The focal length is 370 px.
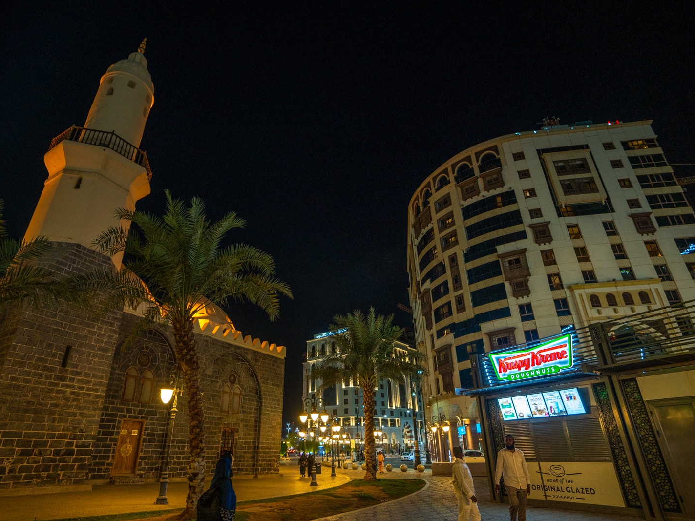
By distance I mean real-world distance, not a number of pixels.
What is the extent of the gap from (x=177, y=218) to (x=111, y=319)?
7907 mm

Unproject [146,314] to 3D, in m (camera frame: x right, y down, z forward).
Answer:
(-6.57, 1.77, 12.49)

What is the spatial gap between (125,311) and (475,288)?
1201 inches

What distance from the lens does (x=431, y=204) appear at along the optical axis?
149ft

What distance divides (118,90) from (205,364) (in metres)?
15.8

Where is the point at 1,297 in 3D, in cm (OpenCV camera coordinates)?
(-1044, 111, 1163)

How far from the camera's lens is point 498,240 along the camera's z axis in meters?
37.2

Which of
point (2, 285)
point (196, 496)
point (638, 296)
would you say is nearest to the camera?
point (196, 496)

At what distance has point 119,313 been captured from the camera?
1689 cm

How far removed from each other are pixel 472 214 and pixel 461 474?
3604 cm

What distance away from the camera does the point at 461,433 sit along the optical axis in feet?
115

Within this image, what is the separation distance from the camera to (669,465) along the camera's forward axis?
28.8 feet

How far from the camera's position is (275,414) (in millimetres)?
24333

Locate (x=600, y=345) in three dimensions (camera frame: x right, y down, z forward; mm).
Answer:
(7007, 2366, 10173)

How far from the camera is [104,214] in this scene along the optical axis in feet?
58.1

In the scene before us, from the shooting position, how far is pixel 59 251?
51.0 feet

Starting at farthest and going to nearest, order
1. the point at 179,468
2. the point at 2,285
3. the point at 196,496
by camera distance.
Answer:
the point at 179,468 > the point at 2,285 > the point at 196,496

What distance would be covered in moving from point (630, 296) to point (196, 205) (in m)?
34.9

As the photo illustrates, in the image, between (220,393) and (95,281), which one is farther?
(220,393)

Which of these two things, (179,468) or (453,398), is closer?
(179,468)

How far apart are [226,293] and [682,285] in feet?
123

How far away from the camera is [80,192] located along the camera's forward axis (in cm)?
1743

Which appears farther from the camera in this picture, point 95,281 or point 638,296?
point 638,296
